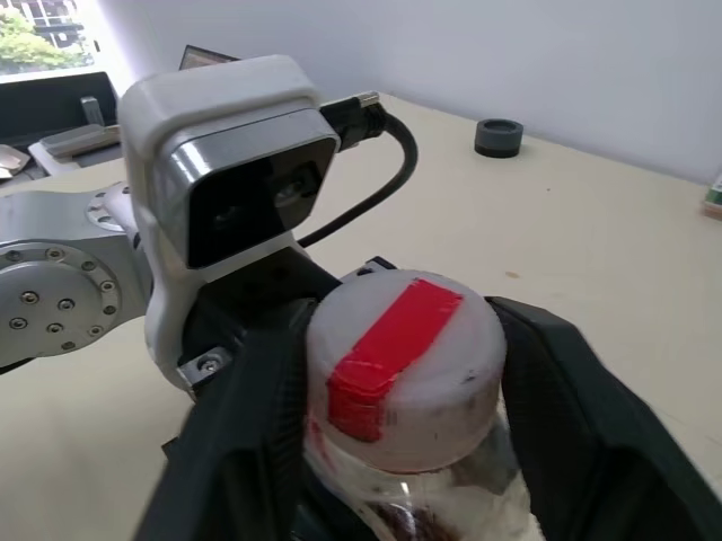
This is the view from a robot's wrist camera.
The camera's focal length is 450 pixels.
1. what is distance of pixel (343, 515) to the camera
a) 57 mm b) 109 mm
b)
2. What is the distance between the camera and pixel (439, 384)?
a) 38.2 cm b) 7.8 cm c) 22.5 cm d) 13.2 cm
b)
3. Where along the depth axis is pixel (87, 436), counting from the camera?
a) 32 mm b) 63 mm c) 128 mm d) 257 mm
d)
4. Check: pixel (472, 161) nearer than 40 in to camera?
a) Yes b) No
a)
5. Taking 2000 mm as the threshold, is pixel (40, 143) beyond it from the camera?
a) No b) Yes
a)
